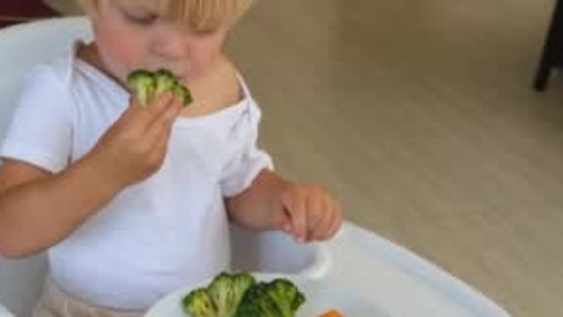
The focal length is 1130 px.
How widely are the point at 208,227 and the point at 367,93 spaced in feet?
8.12

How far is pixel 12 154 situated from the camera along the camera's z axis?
38.6 inches

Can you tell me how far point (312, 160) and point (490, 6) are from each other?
1.79 m

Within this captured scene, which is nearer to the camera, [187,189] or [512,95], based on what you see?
[187,189]

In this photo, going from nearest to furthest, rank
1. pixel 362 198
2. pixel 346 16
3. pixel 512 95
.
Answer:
pixel 362 198 → pixel 512 95 → pixel 346 16

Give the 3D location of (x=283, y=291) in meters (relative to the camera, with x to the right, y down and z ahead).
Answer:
(0.00, 0.10, 0.86)

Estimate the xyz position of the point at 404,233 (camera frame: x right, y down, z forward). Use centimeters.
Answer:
(28, 17, 264)

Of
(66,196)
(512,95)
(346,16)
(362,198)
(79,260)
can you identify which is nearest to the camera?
(66,196)

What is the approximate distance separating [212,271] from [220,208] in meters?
0.06

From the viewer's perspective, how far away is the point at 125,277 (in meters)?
1.08

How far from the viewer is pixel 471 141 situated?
3.21 metres

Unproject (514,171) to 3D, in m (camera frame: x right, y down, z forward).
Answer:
(0.60, 0.03, 3.02)

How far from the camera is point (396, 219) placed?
271 centimetres

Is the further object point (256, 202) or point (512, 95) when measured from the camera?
point (512, 95)

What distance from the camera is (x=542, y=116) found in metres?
3.40

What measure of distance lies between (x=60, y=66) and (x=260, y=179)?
0.23 m

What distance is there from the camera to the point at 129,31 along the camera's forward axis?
37.2 inches

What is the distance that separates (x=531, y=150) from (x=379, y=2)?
5.05ft

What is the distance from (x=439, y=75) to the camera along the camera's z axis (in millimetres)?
3717

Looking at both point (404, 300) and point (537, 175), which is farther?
point (537, 175)

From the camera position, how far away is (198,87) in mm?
1104

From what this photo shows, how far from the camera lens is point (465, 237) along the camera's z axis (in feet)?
8.67

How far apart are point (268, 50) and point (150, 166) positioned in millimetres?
3036
